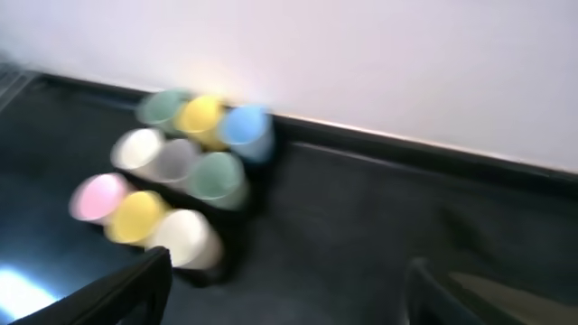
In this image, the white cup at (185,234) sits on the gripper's left.
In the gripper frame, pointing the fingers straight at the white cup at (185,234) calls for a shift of 14.0 cm left and 19.2 cm down.
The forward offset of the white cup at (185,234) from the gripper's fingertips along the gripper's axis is 22.6 cm.
